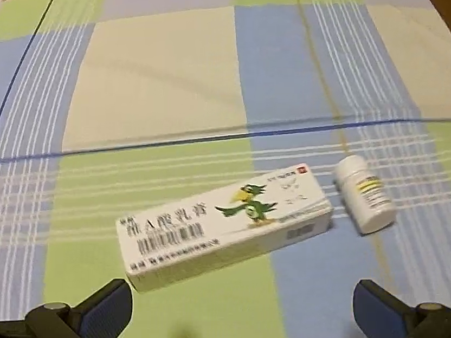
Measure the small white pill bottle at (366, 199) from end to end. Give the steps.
Actual span ≈ 5.3 cm
Endpoints: (345, 157), (381, 229)
Apparent span = √((381 − 345)² + (229 − 157)²) = 80 px
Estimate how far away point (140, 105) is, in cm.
31.6
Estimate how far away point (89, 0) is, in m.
0.406
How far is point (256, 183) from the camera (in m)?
0.247
